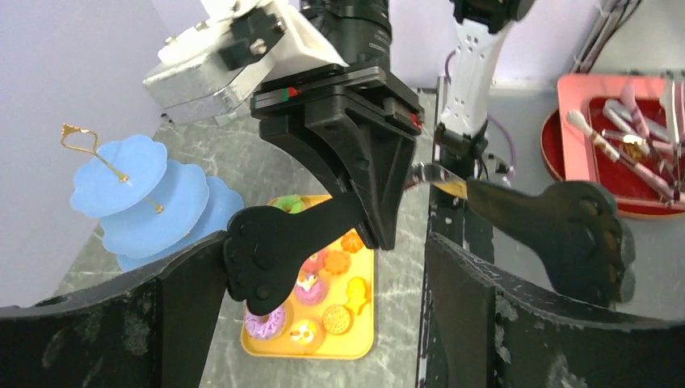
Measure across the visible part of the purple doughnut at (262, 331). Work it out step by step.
Real size ≈ 6.5 cm
Edge pixels: (245, 327), (285, 320)
Apparent size = √((285 − 245)² + (327 − 320)²) = 41 px
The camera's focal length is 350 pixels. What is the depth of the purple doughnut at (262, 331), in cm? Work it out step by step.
Distance from the camera = focal length × real size ÷ apparent size = 350 × 6.5 ÷ 41 = 55.5 cm
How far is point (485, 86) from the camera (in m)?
0.520
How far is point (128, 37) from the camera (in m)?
0.807
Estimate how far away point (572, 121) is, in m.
0.696
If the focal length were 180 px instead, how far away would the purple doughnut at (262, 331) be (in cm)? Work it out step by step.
Distance from the camera = focal length × real size ÷ apparent size = 180 × 6.5 ÷ 41 = 28.5 cm
